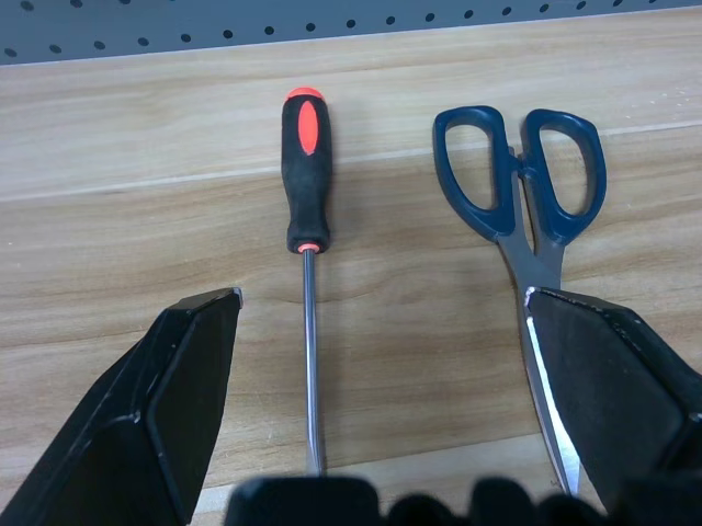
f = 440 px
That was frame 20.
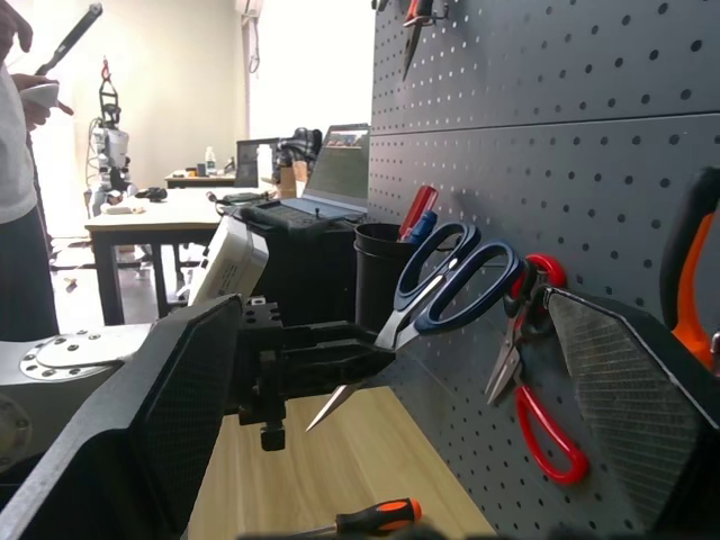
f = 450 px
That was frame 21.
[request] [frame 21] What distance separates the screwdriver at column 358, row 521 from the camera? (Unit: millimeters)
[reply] 421 mm.
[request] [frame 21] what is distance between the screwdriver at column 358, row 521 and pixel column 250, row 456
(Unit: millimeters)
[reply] That's roughly 163 mm.
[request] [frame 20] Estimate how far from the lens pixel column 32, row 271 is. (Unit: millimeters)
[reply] About 179 mm.
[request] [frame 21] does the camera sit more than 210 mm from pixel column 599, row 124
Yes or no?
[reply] Yes.
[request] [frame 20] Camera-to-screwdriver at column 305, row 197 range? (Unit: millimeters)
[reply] It's roughly 181 mm from the lens.
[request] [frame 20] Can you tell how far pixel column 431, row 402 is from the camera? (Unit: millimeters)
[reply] 159 mm.
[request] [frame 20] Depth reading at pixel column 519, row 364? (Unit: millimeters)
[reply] That's 166 mm.
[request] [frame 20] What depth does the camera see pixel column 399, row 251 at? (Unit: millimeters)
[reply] 187 mm from the camera.
